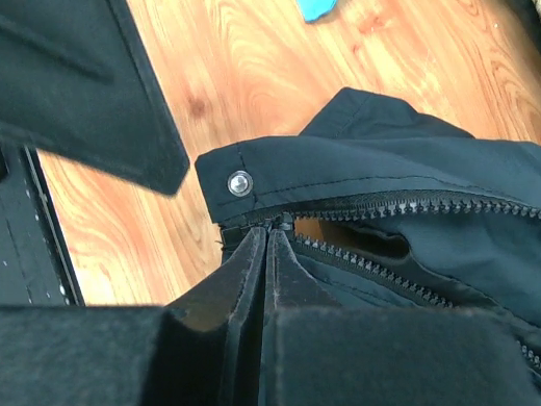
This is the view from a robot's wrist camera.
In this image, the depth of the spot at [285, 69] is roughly 0.32 meters.
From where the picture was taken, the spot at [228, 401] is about 0.06 meters away.
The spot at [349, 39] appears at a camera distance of 0.33 meters.
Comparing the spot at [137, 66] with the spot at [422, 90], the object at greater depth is the spot at [422, 90].
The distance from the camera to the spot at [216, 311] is 0.08 meters.
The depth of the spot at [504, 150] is 0.25 meters.
